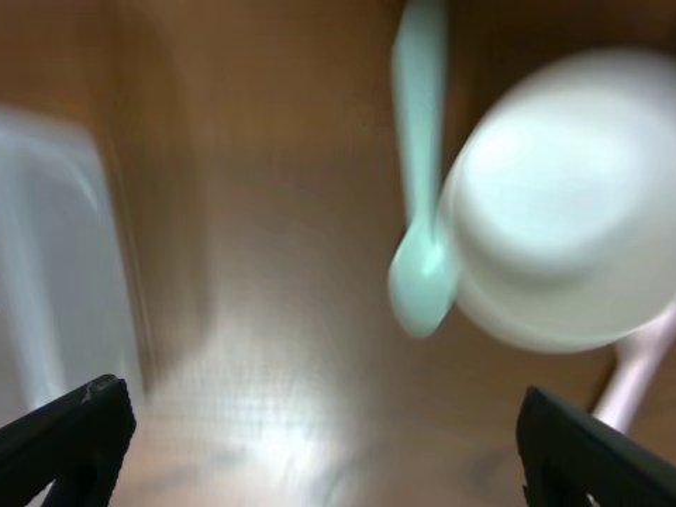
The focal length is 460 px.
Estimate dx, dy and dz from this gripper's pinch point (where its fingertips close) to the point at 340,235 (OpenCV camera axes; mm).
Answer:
(5, -44, 160)

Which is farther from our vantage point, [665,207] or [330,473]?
[330,473]

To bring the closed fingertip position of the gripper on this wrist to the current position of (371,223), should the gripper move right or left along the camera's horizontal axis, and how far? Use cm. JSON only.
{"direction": "right", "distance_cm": 2.2}

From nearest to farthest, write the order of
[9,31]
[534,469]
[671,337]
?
1. [534,469]
2. [9,31]
3. [671,337]

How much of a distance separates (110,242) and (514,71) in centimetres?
23.9

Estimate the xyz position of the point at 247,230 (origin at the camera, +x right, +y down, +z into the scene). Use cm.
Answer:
(-5.1, -1.3, 25.5)

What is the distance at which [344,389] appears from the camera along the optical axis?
270 mm

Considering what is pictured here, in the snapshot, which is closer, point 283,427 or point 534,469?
point 534,469

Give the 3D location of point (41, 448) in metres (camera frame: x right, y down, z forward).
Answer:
(-0.045, 0.030, 0.067)

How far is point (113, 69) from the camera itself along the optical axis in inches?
9.43

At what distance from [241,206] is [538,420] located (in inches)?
7.77

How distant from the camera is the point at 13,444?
6.5cm

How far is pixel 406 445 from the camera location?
0.906ft

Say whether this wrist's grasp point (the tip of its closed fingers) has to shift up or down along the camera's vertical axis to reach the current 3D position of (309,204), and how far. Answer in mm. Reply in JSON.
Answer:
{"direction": "up", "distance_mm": 61}

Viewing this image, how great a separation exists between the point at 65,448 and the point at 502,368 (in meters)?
0.24

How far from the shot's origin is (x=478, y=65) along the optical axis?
239 mm

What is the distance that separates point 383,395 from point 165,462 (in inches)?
5.63

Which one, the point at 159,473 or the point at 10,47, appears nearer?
the point at 10,47

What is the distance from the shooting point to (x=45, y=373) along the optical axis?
0.27m

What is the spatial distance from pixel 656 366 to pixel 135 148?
1.043 feet

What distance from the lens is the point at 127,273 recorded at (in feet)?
0.85

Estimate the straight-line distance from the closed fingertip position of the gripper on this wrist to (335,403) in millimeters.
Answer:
185

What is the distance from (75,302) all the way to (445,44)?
252mm

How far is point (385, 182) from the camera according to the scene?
0.25m

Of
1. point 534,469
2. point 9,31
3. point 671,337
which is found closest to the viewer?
point 534,469

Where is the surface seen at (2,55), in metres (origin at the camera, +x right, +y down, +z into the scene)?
(-0.183, -0.108, 0.238)

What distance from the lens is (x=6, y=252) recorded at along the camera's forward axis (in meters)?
0.26
